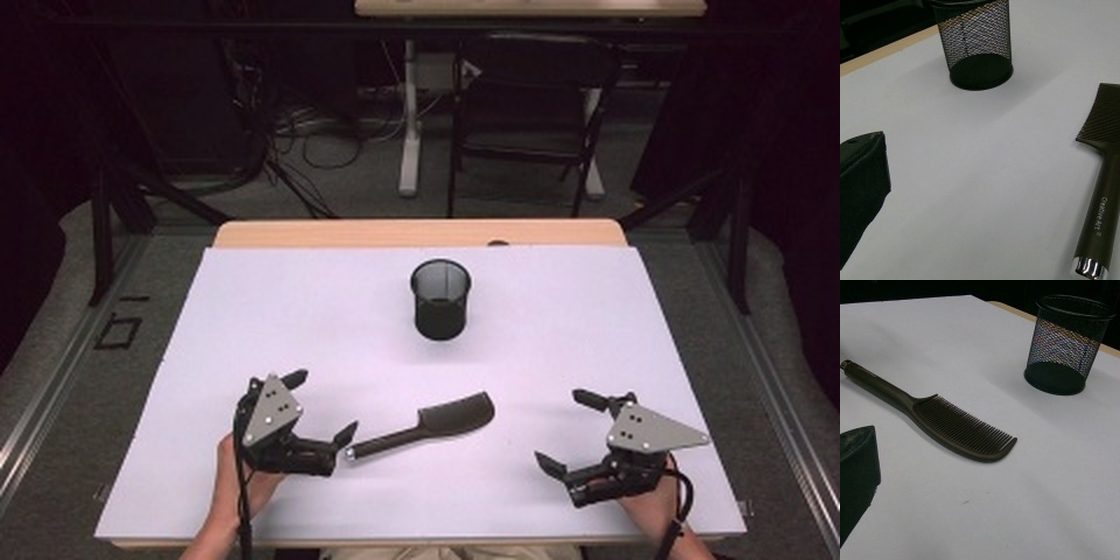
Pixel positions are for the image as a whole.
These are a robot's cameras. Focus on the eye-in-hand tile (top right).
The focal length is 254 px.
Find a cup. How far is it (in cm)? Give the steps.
Location: (975, 41)
Opposite edges: (942, 46), (1010, 41)
Apparent size = sqrt((1010 - 942)**2 + (46 - 41)**2) = 68 px
Real size ~ 7.7 cm
Depth = focal length * real size / apparent size = 254 * 7.7 / 68 = 28.8 cm
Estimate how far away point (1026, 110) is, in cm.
26.9
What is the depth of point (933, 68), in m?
0.359
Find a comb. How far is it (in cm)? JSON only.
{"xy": [1110, 174], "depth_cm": 18.1}
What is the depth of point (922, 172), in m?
0.221
